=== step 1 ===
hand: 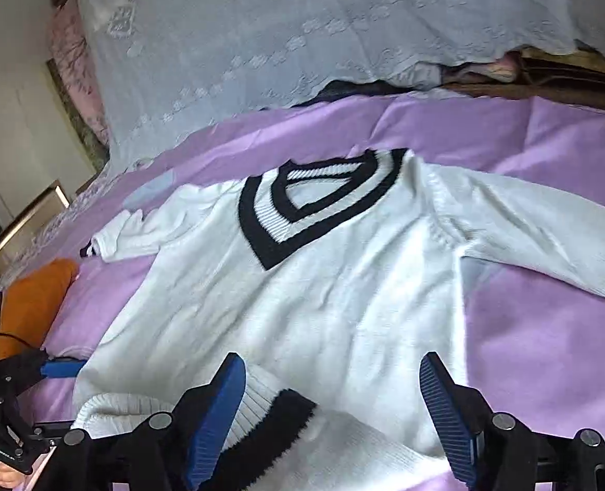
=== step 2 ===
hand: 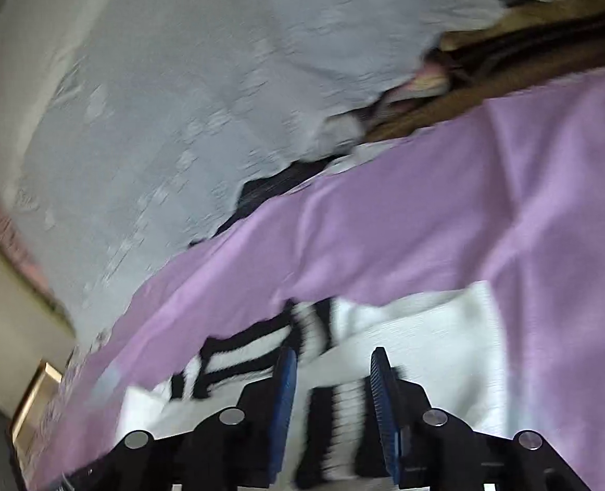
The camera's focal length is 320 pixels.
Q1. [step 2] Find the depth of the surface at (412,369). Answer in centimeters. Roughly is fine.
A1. about 15 cm

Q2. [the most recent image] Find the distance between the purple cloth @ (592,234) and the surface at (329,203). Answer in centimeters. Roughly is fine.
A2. about 27 cm

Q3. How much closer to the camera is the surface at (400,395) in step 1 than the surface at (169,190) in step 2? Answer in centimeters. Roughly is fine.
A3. 51 cm

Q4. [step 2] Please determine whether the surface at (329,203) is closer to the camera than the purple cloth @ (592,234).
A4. no

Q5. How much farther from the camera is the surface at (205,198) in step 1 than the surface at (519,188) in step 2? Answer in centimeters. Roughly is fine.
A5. 28 cm

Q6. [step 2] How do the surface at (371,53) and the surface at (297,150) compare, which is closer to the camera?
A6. the surface at (371,53)

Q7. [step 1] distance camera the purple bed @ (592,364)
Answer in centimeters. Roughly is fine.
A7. about 12 cm

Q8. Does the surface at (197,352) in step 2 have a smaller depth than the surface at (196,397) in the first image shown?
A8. no

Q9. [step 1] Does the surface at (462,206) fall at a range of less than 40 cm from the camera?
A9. yes

